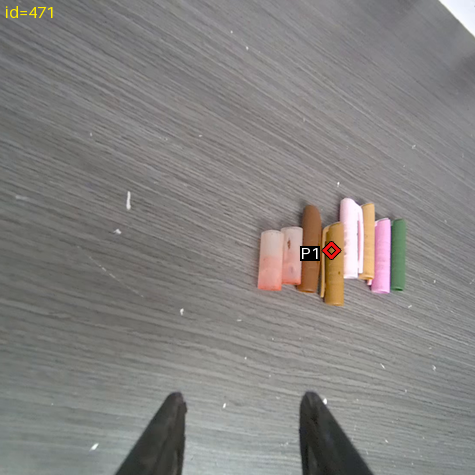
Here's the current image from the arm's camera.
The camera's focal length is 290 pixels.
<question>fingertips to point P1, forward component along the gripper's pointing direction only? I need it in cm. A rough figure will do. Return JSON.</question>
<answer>{"value_cm": 13}</answer>
